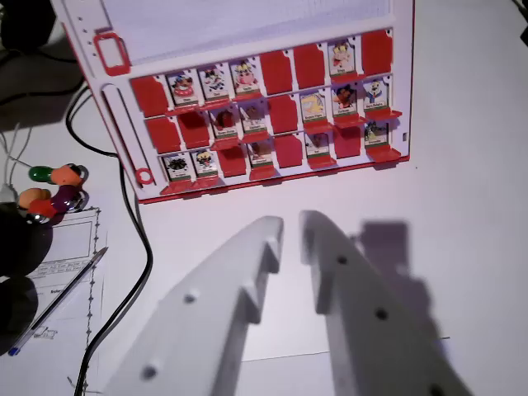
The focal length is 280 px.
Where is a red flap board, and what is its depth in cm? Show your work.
Position in the image: (274, 62)
Endpoints: (262, 74), (291, 69)
Size in the image = √((291 − 262)² + (74 − 69)²) = 29 px
Physical size ≈ 2.8 cm
Depth = focal length × physical size / size in the image = 280 × 2.8 / 29 = 27.0 cm
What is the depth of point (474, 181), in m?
0.303
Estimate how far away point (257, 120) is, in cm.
29.8
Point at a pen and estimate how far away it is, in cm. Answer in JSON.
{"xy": [76, 280], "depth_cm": 31.6}
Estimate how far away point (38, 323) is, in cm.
30.5
